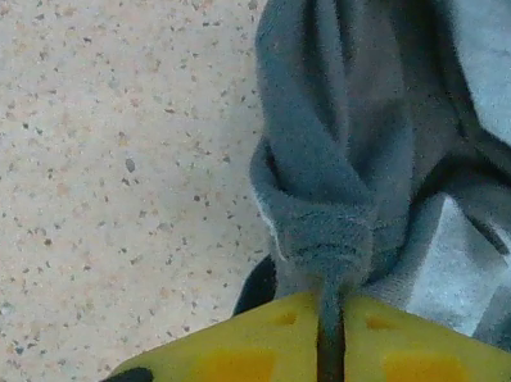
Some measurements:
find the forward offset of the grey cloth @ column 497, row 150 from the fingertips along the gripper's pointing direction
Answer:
Approx. 7.9 cm.
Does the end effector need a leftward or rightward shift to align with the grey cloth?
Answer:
Right, as far as I can tell.
